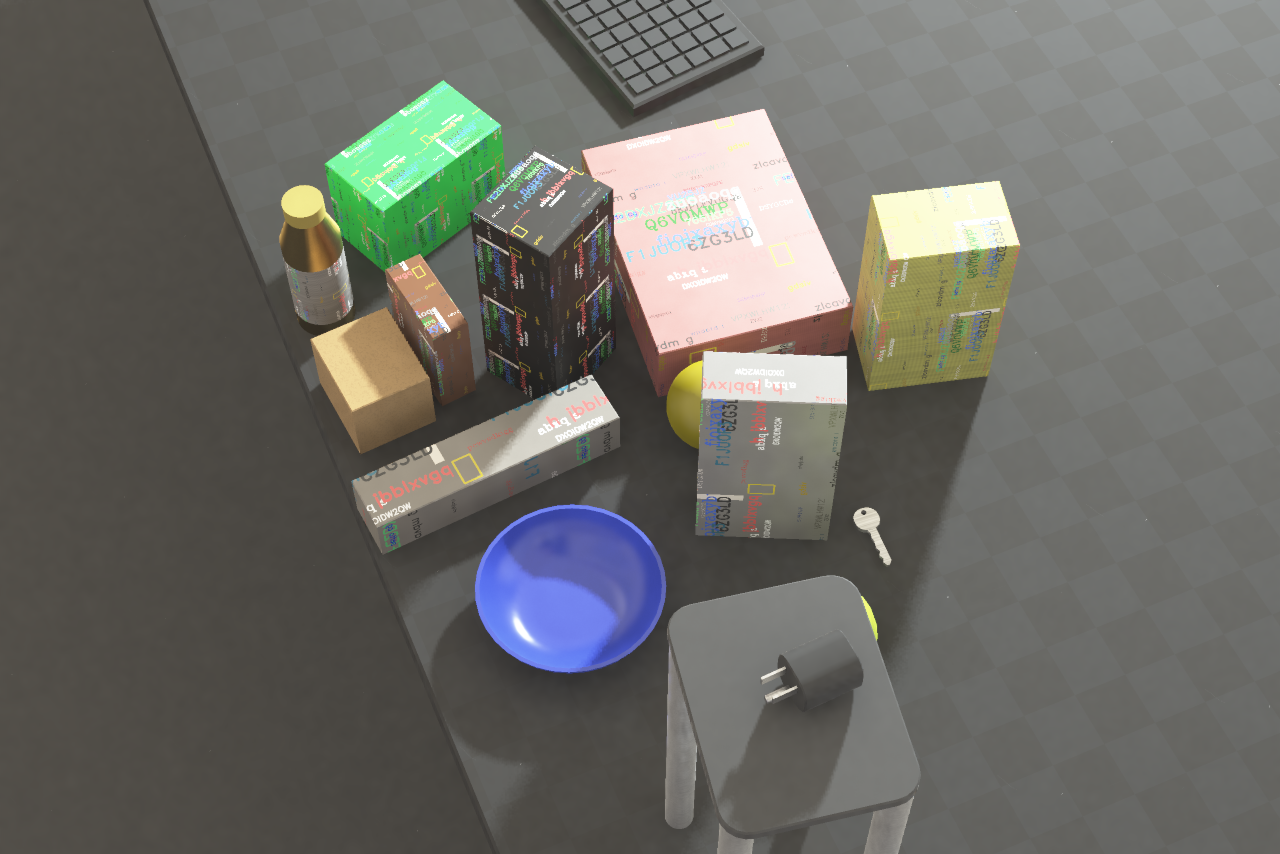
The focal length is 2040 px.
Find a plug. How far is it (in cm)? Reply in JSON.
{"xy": [817, 671], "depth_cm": 108.2}
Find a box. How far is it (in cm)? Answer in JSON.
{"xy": [545, 274], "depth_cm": 138.7}
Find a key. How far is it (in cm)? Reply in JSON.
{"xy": [871, 527], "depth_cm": 146.5}
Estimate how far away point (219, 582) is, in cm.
217.0
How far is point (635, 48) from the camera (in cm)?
170.7
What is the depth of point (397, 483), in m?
1.444
